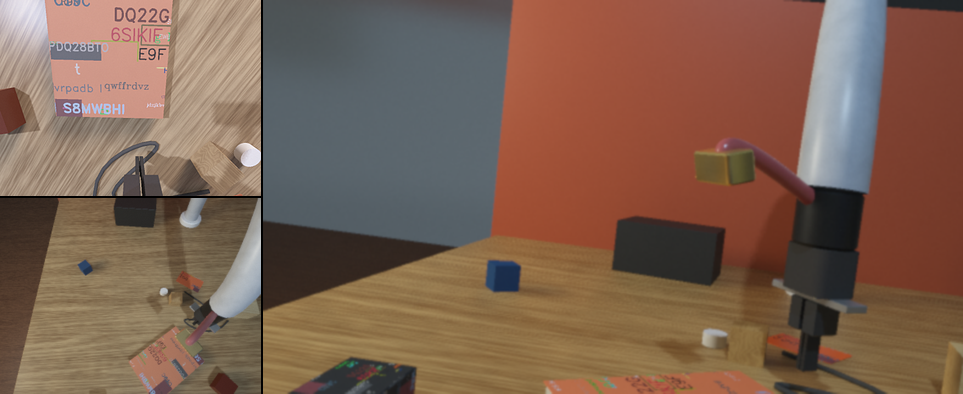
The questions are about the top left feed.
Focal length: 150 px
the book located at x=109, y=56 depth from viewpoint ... 15 cm
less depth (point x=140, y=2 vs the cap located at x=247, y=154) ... Point x=140, y=2
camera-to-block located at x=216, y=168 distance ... 16 cm
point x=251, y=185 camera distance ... 21 cm
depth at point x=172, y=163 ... 20 cm
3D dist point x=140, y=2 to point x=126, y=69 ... 6 cm
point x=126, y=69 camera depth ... 16 cm
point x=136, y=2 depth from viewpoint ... 14 cm
